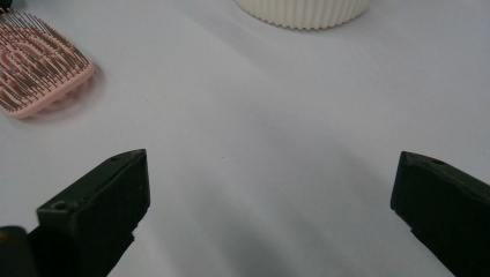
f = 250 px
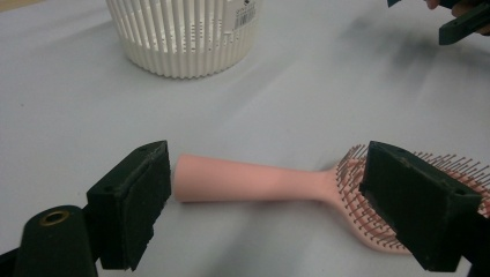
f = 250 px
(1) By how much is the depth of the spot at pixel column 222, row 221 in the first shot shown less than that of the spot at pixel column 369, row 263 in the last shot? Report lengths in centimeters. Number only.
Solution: 2.3
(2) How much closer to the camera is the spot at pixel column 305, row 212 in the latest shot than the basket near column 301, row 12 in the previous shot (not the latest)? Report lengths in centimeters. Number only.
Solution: 3.1
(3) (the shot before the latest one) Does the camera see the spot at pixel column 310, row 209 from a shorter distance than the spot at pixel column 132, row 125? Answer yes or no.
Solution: yes
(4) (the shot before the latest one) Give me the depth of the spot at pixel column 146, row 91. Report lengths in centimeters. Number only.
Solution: 19.8
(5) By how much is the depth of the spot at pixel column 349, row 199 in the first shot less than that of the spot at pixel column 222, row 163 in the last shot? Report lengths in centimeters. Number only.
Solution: 2.3
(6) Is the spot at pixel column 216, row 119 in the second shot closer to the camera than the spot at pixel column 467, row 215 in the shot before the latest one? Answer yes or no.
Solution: no
